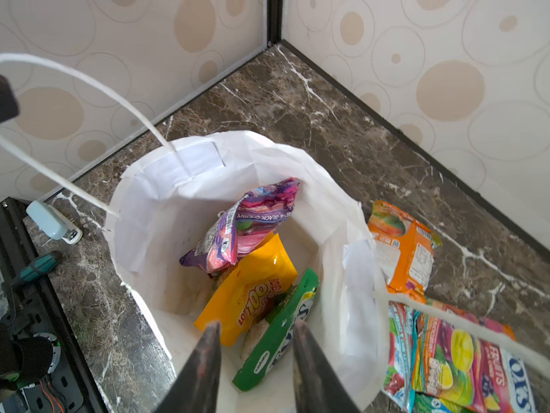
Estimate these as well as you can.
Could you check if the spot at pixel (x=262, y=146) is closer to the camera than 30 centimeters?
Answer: Yes.
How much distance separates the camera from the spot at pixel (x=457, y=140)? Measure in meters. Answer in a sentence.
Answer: The estimated depth of the spot at pixel (x=457, y=140) from the camera is 0.483 meters.
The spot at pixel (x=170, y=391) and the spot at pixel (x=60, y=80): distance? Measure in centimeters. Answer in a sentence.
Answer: As the crow flies, the spot at pixel (x=170, y=391) to the spot at pixel (x=60, y=80) is 54.1 centimeters.
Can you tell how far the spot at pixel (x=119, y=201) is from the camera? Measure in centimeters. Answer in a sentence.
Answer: The depth of the spot at pixel (x=119, y=201) is 18.4 centimeters.
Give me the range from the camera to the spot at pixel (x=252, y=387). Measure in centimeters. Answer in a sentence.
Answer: Relative to the camera, the spot at pixel (x=252, y=387) sits at a depth of 23.8 centimeters.
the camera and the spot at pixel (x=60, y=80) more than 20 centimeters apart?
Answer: Yes.
